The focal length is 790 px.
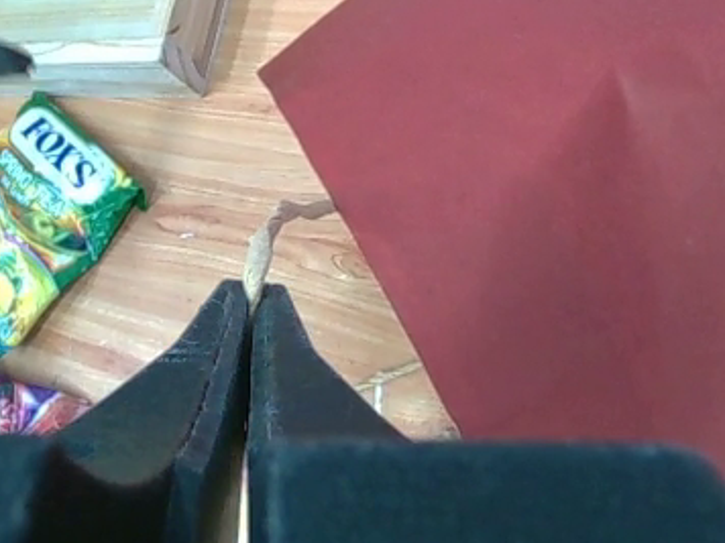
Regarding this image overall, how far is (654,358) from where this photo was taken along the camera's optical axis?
0.37 m

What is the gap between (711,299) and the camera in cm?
36.4

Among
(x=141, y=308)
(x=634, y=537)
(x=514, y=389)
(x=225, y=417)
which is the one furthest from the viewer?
(x=141, y=308)

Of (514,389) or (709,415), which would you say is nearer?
(709,415)

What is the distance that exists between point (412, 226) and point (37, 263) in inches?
9.37

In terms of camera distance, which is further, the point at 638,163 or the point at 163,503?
the point at 638,163

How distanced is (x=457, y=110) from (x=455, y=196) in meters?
0.05

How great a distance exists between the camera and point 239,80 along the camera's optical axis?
19.33 inches

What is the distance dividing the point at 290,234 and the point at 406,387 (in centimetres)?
11.0

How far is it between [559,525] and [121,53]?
1.566 feet

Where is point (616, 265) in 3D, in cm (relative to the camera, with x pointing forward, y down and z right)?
(38.6, -0.4, 11.8)

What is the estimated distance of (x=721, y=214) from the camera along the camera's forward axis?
36.6 cm

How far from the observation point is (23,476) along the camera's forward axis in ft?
0.10

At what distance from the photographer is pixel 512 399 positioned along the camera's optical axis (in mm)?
387

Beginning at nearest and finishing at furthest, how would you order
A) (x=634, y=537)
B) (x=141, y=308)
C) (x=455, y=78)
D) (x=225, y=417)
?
(x=634, y=537), (x=225, y=417), (x=455, y=78), (x=141, y=308)

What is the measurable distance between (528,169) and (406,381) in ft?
0.41

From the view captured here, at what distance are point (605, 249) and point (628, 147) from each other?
50 millimetres

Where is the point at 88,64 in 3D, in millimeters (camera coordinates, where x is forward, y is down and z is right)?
(474, -130, -172)

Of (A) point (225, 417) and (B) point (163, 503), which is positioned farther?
(A) point (225, 417)

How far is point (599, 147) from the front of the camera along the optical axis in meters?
0.40

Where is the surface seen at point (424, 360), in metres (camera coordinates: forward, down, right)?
(0.407, 0.044, 0.030)

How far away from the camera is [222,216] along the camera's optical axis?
47.1 centimetres

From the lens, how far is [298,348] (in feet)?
0.35
